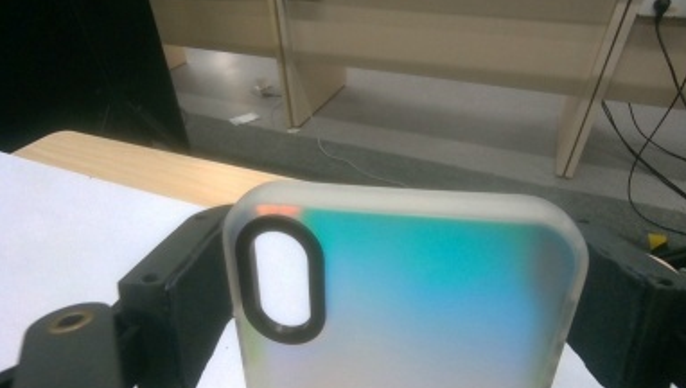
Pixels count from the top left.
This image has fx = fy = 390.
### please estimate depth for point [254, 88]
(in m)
2.249 meters.

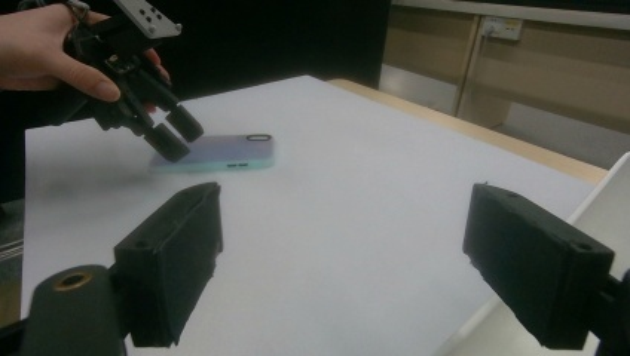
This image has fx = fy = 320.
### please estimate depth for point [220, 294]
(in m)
0.231 meters.

